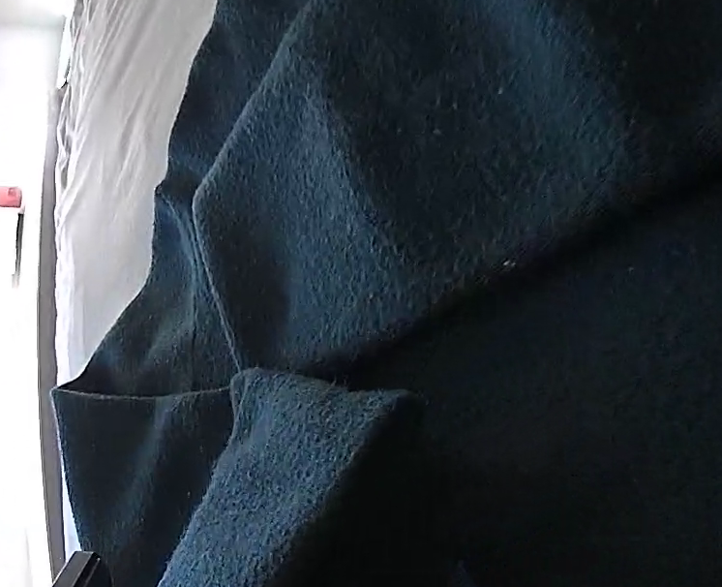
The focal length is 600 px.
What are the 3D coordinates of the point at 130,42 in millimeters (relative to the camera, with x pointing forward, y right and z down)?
(422, -173, -207)

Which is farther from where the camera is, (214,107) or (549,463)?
(214,107)

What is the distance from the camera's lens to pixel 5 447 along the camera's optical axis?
1.902 metres

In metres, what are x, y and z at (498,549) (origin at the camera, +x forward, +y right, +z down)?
(0.105, 0.027, 0.047)

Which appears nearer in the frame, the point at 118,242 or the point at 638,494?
the point at 638,494

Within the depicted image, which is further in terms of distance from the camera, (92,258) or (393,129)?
(92,258)

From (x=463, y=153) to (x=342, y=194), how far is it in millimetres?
39

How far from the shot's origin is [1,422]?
6.330 feet

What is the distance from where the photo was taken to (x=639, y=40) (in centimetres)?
8.1

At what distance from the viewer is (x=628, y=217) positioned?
0.087 metres

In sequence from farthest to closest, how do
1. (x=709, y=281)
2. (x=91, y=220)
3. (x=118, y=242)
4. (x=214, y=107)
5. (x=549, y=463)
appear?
(x=91, y=220) → (x=118, y=242) → (x=214, y=107) → (x=549, y=463) → (x=709, y=281)

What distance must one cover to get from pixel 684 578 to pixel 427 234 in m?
0.081

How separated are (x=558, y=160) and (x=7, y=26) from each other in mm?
2278

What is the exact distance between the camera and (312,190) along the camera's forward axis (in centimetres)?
15.7

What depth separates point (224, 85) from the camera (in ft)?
0.711

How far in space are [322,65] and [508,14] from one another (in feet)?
0.198

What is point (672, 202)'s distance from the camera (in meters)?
0.081

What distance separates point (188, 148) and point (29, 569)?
2.167 m

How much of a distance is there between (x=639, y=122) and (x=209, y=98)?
181 mm

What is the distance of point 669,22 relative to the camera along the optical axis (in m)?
0.077

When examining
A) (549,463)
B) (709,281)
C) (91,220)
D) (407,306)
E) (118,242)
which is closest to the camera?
(709,281)

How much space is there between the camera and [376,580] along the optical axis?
122 mm

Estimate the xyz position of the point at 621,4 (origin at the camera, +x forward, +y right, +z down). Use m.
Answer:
(0.083, 0.043, -0.048)
